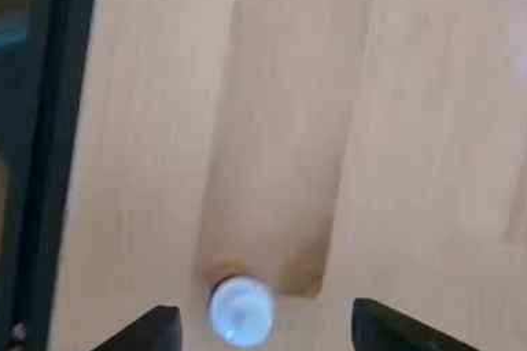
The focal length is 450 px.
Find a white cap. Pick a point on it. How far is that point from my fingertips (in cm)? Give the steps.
Where the fingertips would meet: pixel (268, 314), depth ~ 10.9 cm
White cap: pixel (243, 299), depth ~ 11.7 cm
Forward = object depth - fingertip depth = 11.7 - 10.9 = 0.8 cm
Right of the fingertips ~ -0.6 cm
Down from the fingertips ~ -0.3 cm
Distance = sqrt(forward**2 + right**2 + down**2) = sqrt(0.8**2 + (-0.6)**2 + (-0.3)**2) = 1.0 cm
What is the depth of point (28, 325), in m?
0.15
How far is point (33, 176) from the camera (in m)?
0.15
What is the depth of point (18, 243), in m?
0.15
